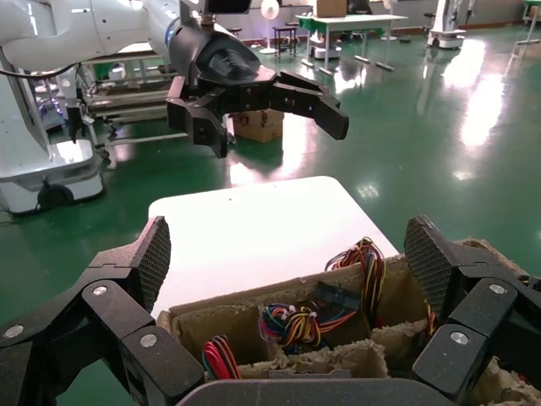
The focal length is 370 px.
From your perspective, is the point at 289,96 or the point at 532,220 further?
the point at 532,220

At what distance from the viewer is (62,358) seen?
89 millimetres

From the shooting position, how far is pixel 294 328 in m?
0.351

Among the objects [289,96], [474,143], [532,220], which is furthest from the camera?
[474,143]

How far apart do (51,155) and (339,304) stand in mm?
2214

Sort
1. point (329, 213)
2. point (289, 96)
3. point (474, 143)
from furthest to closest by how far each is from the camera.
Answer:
point (474, 143) → point (329, 213) → point (289, 96)

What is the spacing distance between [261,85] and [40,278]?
1751mm

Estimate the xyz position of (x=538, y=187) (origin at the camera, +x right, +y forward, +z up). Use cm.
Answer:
(158.5, 219.9, 9.2)

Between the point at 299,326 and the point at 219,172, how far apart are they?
2248mm

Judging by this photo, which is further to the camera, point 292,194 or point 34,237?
point 34,237

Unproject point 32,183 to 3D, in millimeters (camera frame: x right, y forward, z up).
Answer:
(-1343, 2034, 107)

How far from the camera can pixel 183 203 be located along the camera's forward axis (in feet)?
3.306

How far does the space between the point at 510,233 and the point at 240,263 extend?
1.630 metres

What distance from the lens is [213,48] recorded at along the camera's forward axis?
345mm

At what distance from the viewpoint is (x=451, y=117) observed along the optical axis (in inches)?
126.49

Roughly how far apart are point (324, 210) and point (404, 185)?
147.7 cm

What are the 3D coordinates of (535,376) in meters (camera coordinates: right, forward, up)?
(0.068, 0.095, -0.045)

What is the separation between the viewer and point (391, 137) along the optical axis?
289.7 cm

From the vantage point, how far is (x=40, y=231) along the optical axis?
1974mm

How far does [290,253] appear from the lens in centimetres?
82.4

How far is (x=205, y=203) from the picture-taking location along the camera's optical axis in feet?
3.298

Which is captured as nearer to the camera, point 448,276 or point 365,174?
point 448,276

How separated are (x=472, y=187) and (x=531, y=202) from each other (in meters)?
0.305
